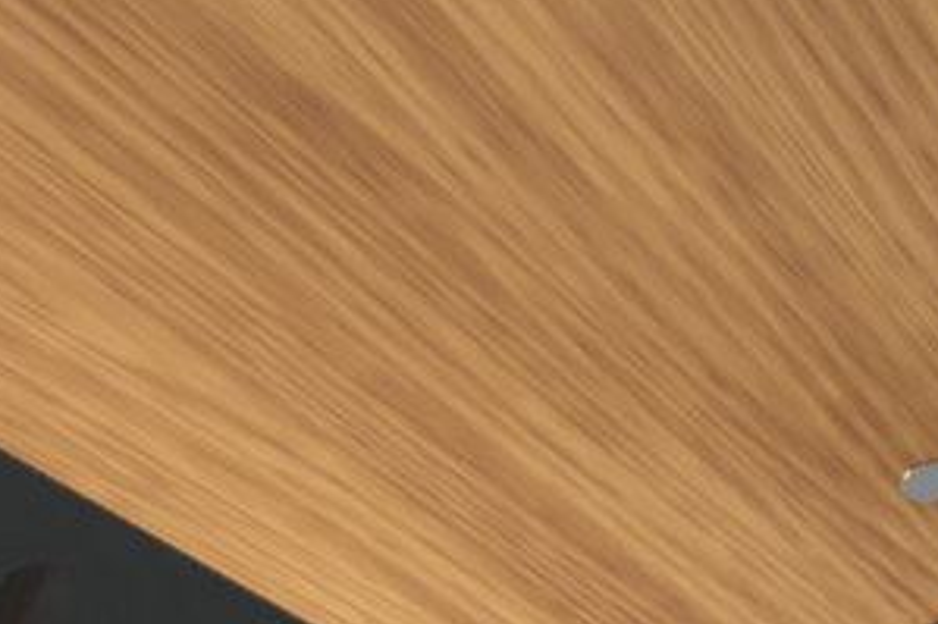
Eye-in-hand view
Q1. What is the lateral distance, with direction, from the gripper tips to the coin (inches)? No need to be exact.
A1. The lateral move that lines the hand up with the coin is 5 inches right.

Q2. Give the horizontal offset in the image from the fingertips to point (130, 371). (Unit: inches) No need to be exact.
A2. The left/right displacement of point (130, 371) relative to the tool tip is 6 inches left.

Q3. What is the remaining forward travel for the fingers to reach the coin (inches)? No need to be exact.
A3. In the gripper's forward direction, the gap from the tips to the coin measures 8 inches.

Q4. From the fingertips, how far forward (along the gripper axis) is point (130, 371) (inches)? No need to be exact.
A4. Along the tool axis, point (130, 371) sits beyond the tool tip by 8 inches.

